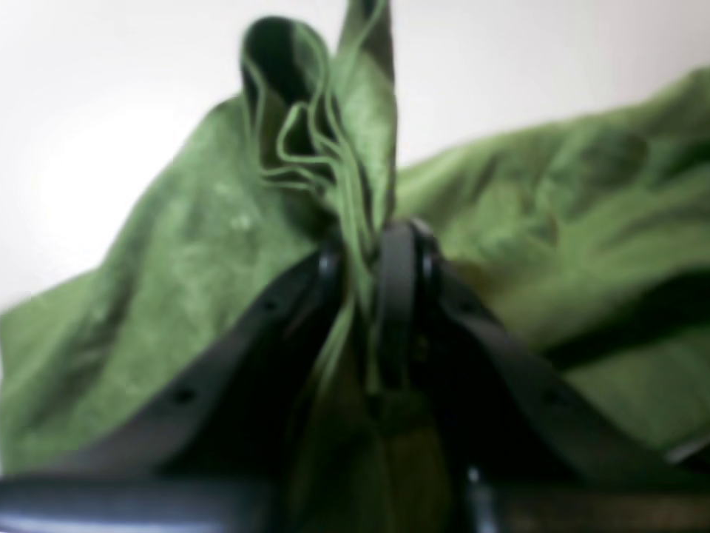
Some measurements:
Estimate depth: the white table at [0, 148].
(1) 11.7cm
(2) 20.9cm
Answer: 2
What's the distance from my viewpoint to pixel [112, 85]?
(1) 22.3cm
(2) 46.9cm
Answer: 1
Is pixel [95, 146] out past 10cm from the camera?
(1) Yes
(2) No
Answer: 1
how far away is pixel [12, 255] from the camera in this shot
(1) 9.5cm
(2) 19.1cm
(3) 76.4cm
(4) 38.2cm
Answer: 2
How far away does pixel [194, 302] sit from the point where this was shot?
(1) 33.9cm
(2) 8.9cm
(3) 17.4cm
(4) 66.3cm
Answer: 3
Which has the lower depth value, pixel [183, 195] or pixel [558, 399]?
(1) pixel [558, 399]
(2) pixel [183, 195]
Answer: 1
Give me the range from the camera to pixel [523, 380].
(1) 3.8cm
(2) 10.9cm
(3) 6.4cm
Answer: 3
